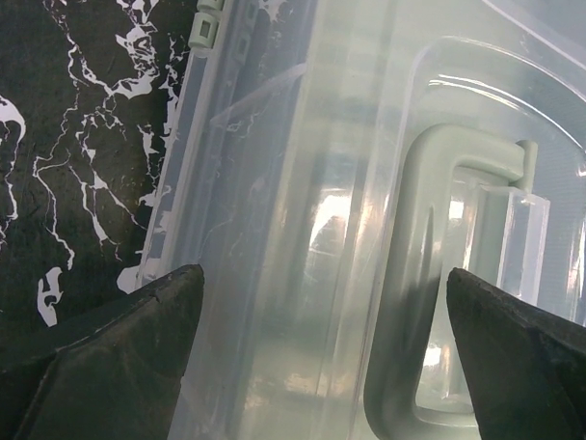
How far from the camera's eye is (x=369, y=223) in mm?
131

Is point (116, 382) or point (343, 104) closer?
point (116, 382)

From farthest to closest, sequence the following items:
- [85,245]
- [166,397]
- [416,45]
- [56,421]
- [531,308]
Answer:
[85,245], [416,45], [166,397], [531,308], [56,421]

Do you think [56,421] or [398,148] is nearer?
[56,421]

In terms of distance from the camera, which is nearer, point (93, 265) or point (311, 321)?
point (311, 321)

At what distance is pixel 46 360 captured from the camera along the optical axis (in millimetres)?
71

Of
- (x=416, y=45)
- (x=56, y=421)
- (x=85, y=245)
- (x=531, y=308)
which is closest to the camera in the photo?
(x=56, y=421)

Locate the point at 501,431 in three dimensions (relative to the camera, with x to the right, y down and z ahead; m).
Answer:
(0.051, 0.052, 0.097)

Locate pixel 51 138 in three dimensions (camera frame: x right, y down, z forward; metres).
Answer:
(-0.154, -0.052, 0.281)

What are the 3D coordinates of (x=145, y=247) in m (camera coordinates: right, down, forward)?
(-0.103, 0.019, 0.302)

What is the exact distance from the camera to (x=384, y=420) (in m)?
0.129

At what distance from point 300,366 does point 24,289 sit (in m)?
0.227

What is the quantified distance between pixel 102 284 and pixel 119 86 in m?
0.135

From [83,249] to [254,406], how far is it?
0.213 meters

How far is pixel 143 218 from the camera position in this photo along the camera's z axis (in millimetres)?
302

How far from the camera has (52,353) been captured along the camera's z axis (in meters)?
0.075

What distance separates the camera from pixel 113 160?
11.61 inches

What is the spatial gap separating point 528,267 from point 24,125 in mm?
296

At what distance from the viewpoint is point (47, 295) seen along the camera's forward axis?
27.9 centimetres

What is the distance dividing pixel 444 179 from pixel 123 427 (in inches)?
4.60

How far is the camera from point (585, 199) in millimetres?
184

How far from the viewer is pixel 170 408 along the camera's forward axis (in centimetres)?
12.1

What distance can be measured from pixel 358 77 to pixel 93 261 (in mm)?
231
